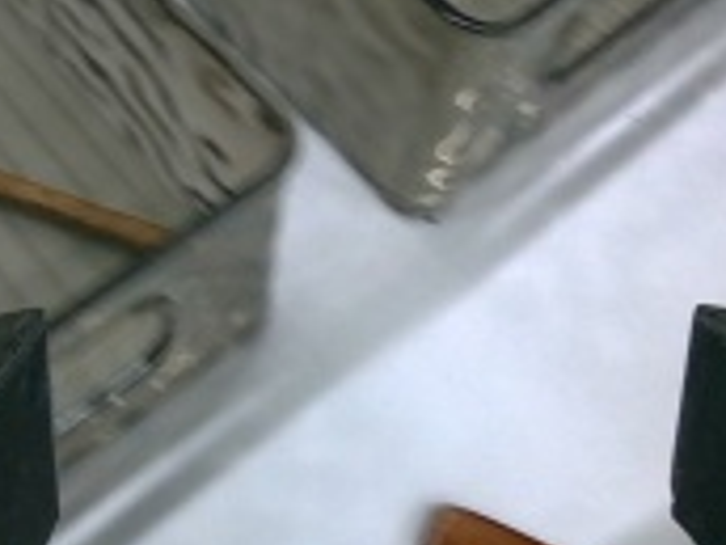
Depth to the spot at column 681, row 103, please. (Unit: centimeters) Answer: The camera is 28 centimeters from the spot at column 681, row 103.
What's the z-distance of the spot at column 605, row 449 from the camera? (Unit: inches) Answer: Depth: 9 inches.
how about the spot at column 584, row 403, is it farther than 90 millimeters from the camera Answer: yep
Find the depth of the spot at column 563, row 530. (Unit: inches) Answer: 9 inches.
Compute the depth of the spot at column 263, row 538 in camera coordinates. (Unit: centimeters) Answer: The spot at column 263, row 538 sits about 21 centimeters away.
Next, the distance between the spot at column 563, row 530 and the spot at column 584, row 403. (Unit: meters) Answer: ~0.03 meters
